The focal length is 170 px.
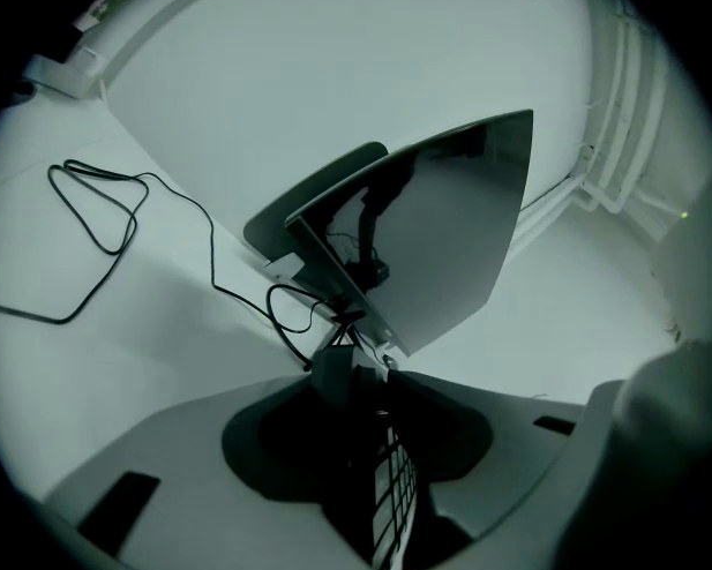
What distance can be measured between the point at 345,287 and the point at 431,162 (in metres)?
0.172

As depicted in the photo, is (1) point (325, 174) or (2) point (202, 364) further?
(1) point (325, 174)

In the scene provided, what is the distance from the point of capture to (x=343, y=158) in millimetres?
203

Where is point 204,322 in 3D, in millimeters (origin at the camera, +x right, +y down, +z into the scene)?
(-136, 34, 127)

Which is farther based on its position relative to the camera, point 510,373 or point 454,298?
point 510,373

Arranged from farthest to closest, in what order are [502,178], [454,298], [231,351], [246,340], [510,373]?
[510,373]
[454,298]
[502,178]
[246,340]
[231,351]

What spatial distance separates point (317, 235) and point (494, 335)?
1093mm

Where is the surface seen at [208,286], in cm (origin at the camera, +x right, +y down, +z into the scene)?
(-15.3, 0.2, 15.0)

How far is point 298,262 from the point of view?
289 millimetres

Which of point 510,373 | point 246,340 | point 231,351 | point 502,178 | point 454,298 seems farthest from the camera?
point 510,373

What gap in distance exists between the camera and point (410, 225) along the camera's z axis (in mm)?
192

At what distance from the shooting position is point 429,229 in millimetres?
206

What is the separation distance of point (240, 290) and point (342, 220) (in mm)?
151

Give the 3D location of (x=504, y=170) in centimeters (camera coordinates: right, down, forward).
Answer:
(20.9, -16.2, 17.4)

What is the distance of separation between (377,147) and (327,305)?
0.337 meters

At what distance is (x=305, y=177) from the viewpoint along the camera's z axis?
0.225 metres

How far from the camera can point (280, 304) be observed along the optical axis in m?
0.263

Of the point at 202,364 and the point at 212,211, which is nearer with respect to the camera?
the point at 202,364

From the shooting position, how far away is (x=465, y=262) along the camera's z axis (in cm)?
29.9

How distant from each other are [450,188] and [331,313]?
1.225 ft

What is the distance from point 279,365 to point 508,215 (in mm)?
437

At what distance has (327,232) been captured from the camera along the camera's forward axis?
0.529 ft

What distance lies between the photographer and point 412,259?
0.770 feet
